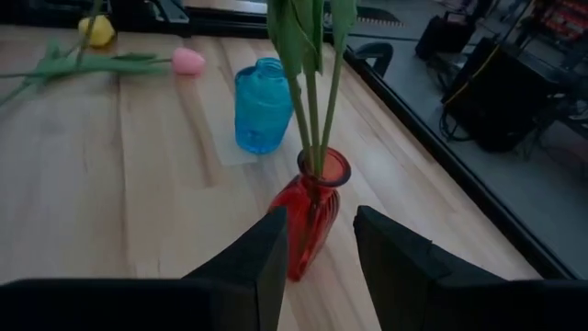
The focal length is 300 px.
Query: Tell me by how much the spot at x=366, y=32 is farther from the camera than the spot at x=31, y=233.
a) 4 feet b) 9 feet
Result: b) 9 feet
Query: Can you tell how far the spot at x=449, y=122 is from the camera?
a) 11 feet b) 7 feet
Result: b) 7 feet
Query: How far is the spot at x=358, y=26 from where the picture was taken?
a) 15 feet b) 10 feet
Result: b) 10 feet
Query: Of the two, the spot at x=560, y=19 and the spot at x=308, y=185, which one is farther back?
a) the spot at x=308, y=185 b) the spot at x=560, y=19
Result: b) the spot at x=560, y=19
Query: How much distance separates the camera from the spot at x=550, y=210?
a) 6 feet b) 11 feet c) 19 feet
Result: a) 6 feet
